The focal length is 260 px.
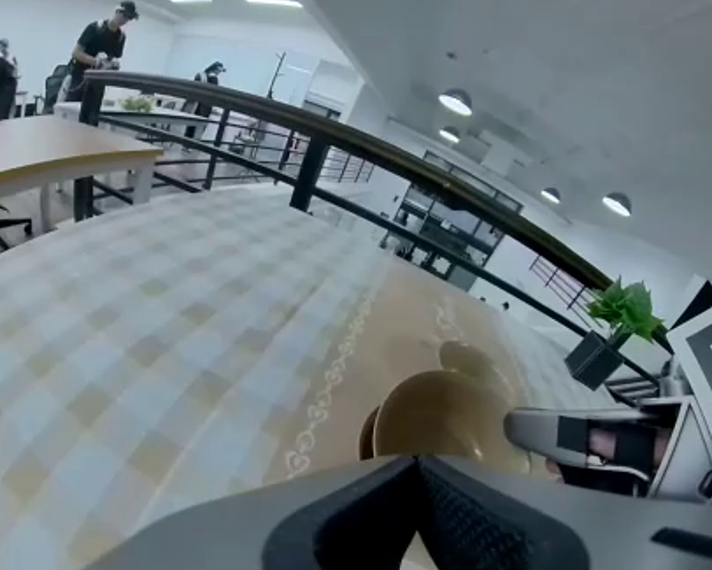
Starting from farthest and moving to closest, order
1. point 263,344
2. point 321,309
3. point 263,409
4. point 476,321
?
point 476,321
point 321,309
point 263,344
point 263,409

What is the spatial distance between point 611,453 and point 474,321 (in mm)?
477

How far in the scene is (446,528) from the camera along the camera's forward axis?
0.214 feet

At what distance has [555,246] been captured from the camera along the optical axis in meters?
0.735

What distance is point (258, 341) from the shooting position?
0.282 m

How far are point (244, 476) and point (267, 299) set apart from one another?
22.5cm

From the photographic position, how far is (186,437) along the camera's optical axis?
0.557ft

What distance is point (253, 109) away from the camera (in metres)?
0.841

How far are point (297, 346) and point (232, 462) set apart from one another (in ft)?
0.473

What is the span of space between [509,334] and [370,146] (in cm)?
67.5

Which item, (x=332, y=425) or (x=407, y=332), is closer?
(x=332, y=425)

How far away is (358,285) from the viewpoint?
1.575ft

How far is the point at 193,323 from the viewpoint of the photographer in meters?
0.270

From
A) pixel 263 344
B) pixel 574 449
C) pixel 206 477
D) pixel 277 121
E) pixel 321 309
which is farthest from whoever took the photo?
pixel 277 121

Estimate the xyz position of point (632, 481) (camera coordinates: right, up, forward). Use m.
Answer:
(0.129, -0.093, 0.061)

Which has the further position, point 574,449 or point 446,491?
point 574,449

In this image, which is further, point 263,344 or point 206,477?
point 263,344

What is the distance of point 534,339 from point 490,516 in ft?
2.344

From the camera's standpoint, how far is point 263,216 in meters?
0.598

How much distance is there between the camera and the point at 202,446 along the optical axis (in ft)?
0.552

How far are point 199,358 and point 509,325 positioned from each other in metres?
0.665

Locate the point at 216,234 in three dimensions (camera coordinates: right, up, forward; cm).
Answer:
(-24.1, 9.0, 45.2)

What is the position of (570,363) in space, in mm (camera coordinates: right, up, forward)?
(550, -194, 520)
